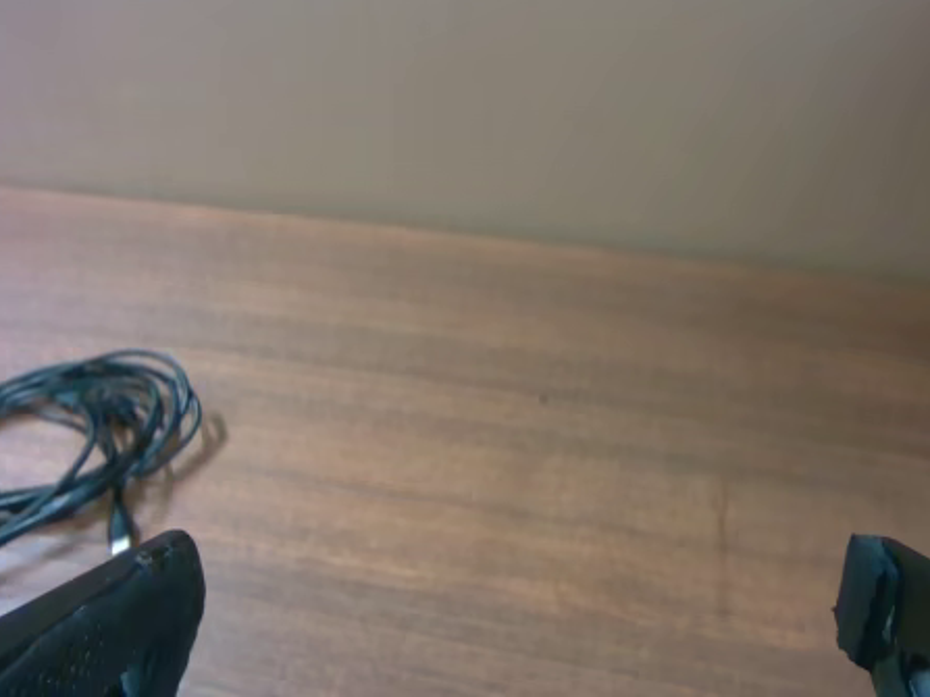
Depth estimate for the coil at <17, 458>, please. Report lengths in cm. Tell me briefly.
Maybe 34.5 cm.
In which direction and by how much should the end effector translate sideways to align with the coil at <17, 458> in cm? Tell me briefly.
26.8 cm to the left, roughly.
